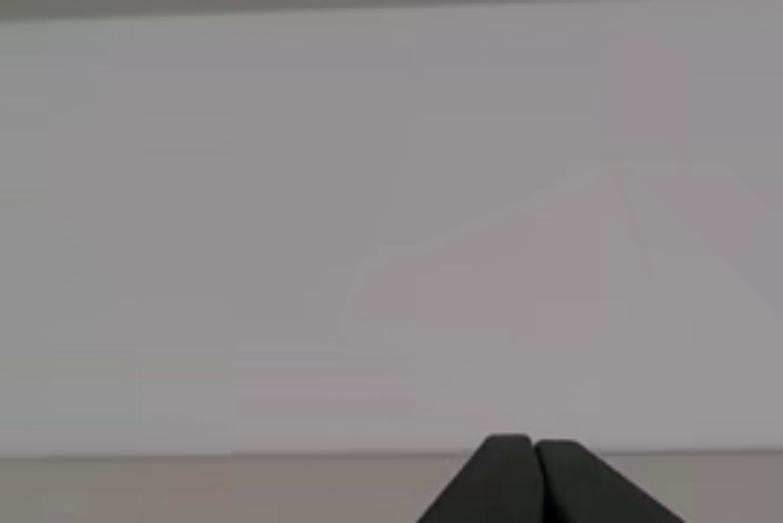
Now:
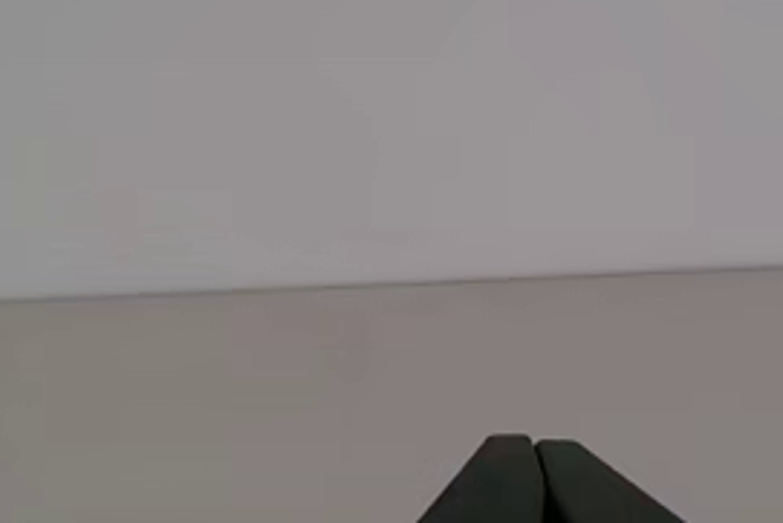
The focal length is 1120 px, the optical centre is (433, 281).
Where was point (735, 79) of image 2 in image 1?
[725, 266]
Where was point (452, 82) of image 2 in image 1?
[451, 261]
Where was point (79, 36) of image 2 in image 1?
[93, 205]
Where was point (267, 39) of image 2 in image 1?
[274, 214]
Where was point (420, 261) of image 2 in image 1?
[415, 432]
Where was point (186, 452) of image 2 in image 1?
out of view
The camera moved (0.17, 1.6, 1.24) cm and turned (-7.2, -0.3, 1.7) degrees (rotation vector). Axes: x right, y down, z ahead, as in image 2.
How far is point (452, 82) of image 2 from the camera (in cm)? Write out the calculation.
Match in image 1: (451, 261)
Lens distortion: small
With the camera's turn undone = (451, 261) rotated by (7.2, 0.3, -1.7) degrees = (454, 119)
Disparity in y = 119 - 82 = 37 px
Pixels from centre = 119 - 281 = -162 px
Depth = (focal length · move down - pixels from centre · move ahead) / disparity = (1120 · 1.6 - (-162) · 1.24) / 37 = (1792 - (-200.88)) / 37 = 1992.88 / 37 = 53.9 cm
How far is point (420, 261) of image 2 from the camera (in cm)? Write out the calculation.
Match in image 1: (415, 432)
Lens distortion: small
With the camera's turn undone = (415, 432) rotated by (7.2, 0.3, -1.7) degrees = (423, 291)
Disparity in y = 291 - 261 = 30 px
Pixels from centre = 291 - 281 = 10 px
Depth = (focal length · move down - pixels from centre · move ahead) / disparity = (1120 · 1.6 - 10 · 1.24) / 30 = (1792 - 12.4) / 30 = 1779.6 / 30 = 59.3 cm
